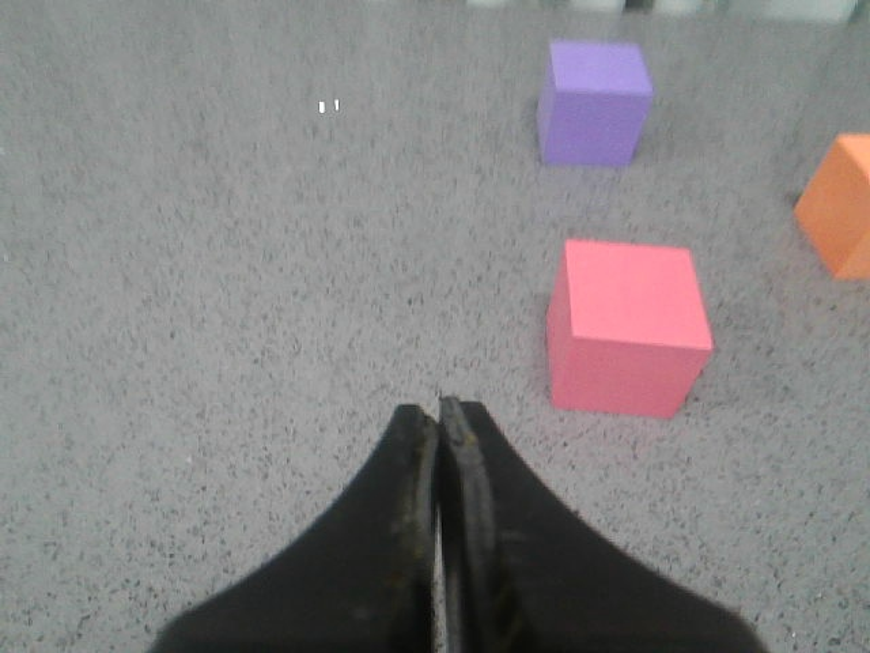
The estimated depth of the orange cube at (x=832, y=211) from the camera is 15.6 in.
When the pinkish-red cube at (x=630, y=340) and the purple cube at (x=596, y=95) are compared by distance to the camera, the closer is the pinkish-red cube.
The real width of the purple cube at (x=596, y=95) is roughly 2.8 in.
